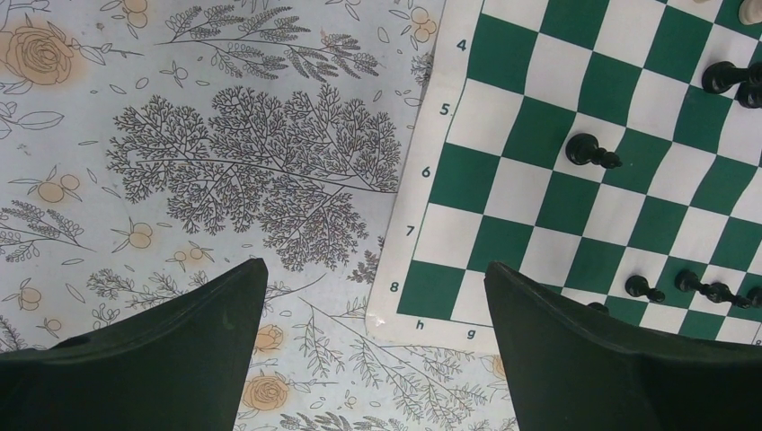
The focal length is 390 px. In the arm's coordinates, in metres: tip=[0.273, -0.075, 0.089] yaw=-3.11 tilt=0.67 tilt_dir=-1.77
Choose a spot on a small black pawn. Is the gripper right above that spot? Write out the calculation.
Small black pawn: at (723, 75)
Spot straight below the gripper: (353, 220)
Offset right in the image ~ 0.228 m
Offset up in the image ~ 0.087 m
Image right, in the arm's axes = (cos(yaw), sin(yaw)) = (cos(-3.11), sin(-3.11)) = (-1.000, -0.032)
Image up, in the arm's axes = (-sin(yaw), cos(yaw)) = (0.032, -1.000)
Move = offset right * image right + offset up * image up = 0.228 * (-1.000, -0.032) + 0.087 * (0.032, -1.000) = (-0.225, -0.094) m
Goal = tip + move = (0.273, -0.075) + (-0.225, -0.094) = (0.048, -0.169) m
Length of the move = sqrt((-0.225)**2 + (-0.094)**2) = 0.244 m
Lined up (within 0.02 m)? 0.244 >= 0.02, so no
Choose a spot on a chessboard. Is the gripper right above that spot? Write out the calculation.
Chessboard: at (556, 69)
Spot straight below the gripper: (353, 220)
Offset right in the image ~ 0.120 m
Offset up in the image ~ 0.088 m
Image right, in the arm's axes = (cos(yaw), sin(yaw)) = (cos(-3.11), sin(-3.11)) = (-1.000, -0.032)
Image up, in the arm's axes = (-sin(yaw), cos(yaw)) = (0.032, -1.000)
Move = offset right * image right + offset up * image up = 0.120 * (-1.000, -0.032) + 0.088 * (0.032, -1.000) = (-0.117, -0.092) m
Goal = tip + move = (0.273, -0.075) + (-0.117, -0.092) = (0.156, -0.167) m
Length of the move = sqrt((-0.117)**2 + (-0.092)**2) = 0.149 m
Lined up (within 0.02 m)? 0.149 >= 0.02, so no
